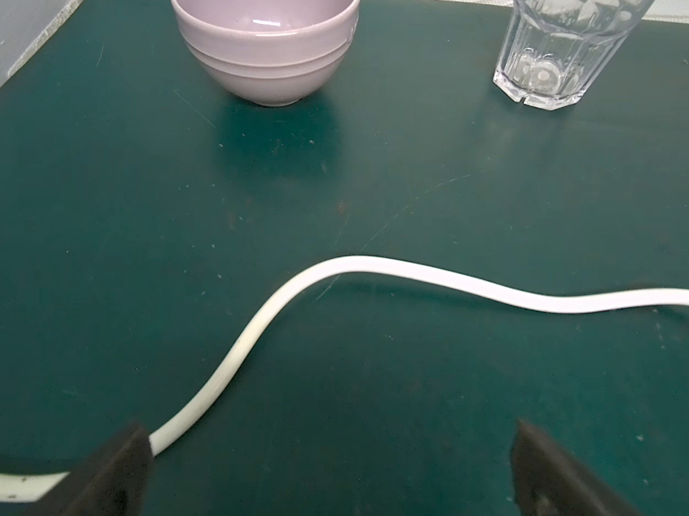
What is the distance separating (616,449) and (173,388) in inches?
7.21

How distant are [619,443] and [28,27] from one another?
0.511m

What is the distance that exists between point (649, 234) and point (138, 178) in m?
0.298

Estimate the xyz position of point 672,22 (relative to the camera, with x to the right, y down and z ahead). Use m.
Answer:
(0.313, -0.211, 0.356)

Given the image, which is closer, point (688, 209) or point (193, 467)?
point (193, 467)

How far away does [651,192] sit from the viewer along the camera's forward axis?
0.236 m

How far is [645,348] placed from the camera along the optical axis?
0.182 meters

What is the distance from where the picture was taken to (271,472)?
0.470 feet

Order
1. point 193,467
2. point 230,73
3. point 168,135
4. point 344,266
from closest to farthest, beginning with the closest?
point 193,467, point 344,266, point 230,73, point 168,135

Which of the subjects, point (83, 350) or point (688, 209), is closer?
point (83, 350)

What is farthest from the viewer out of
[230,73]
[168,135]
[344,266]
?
[168,135]

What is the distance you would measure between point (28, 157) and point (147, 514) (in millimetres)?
210

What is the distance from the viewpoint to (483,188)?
0.227 meters

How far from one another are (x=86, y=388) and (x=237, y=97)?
0.633 feet

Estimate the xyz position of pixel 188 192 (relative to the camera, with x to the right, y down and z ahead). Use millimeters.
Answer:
(-92, -36, 210)

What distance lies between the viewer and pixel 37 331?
16.3 cm

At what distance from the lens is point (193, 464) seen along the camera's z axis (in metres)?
0.142

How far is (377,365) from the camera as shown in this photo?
167 mm

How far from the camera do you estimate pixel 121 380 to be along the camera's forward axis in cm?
15.5

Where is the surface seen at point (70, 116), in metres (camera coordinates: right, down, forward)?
(-0.187, -0.090, 0.239)

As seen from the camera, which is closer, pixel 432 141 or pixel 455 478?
pixel 455 478

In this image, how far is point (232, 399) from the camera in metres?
0.155

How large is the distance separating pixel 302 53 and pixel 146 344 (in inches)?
6.57
